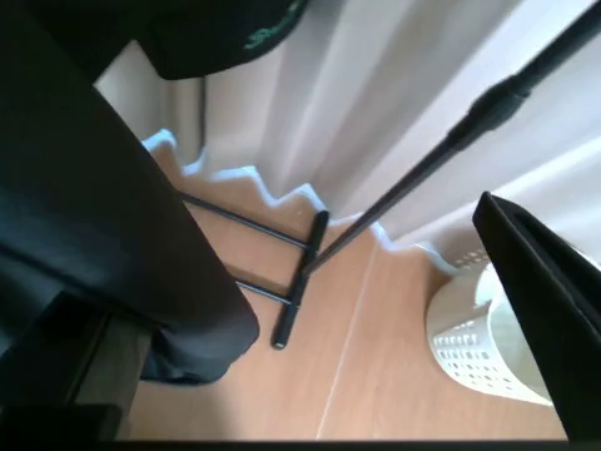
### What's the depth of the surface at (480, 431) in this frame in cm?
113.0

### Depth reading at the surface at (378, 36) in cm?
62.5

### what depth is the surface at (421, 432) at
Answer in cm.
109.0

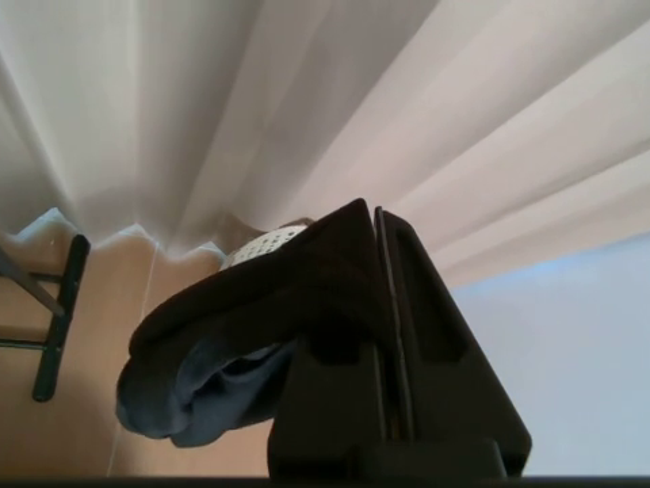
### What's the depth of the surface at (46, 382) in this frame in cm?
103.1

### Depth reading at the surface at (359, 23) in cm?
42.0

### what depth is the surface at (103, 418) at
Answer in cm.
106.6

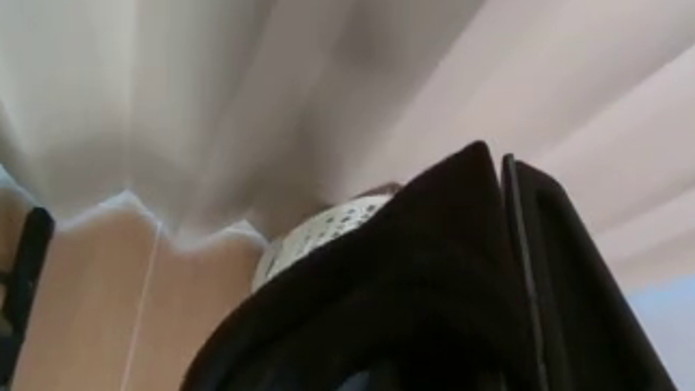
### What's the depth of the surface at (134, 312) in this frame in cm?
122.5

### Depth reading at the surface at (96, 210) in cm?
125.6

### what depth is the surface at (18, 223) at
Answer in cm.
122.6

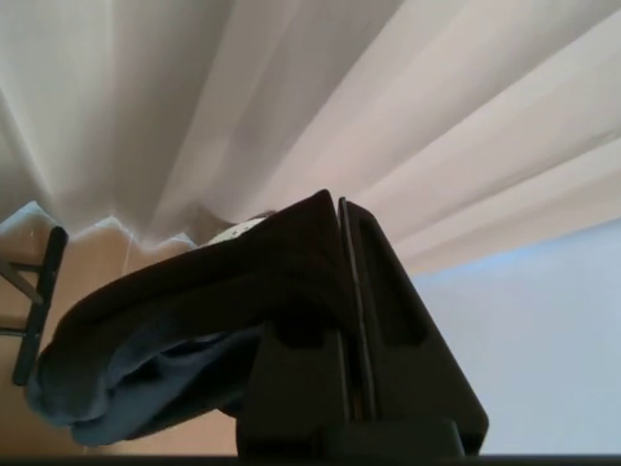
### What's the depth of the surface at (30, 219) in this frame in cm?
112.2

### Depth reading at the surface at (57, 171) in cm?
76.9

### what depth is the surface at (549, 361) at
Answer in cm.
84.5

